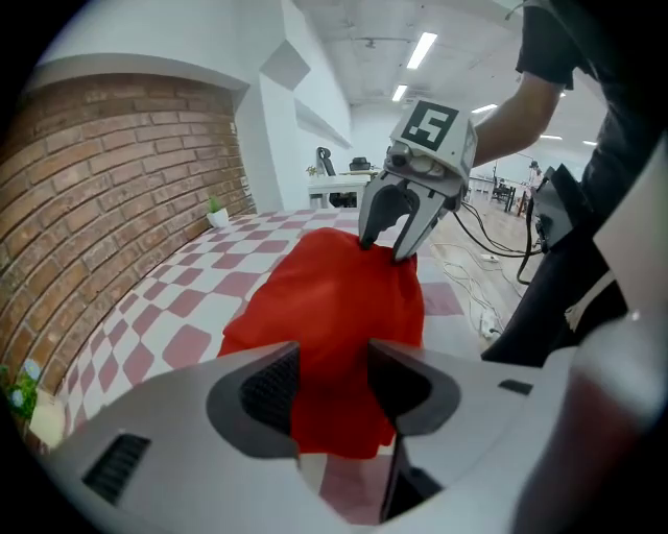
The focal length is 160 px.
Which is more close to camera, the surface at (287, 155) or the surface at (480, 275)? surface at (287, 155)
Out of the surface at (468, 221) and the surface at (324, 149), which one is the farther away? surface at (468, 221)
Depth to the surface at (459, 305), please. Use cm. 18
how far the surface at (468, 221) from the surface at (442, 366)
Use cm. 346
How far back from the lens is the surface at (442, 366) in cm? 6
Estimate the camera's range to the surface at (375, 129). Use cm. 408
Let me check the distance from the surface at (375, 129) to the surface at (480, 275). Use cm. 532
